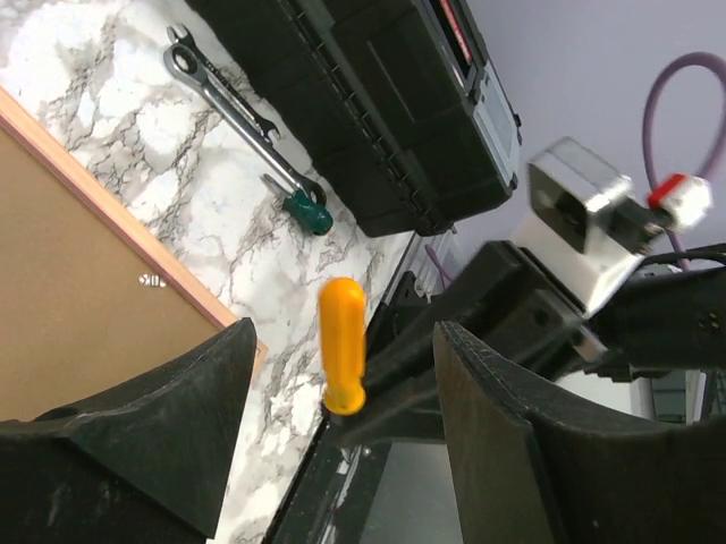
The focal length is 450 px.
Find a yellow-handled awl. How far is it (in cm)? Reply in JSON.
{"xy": [342, 300], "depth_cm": 16.7}
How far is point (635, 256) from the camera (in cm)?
20.4
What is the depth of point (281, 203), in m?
0.508
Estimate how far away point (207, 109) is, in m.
0.442
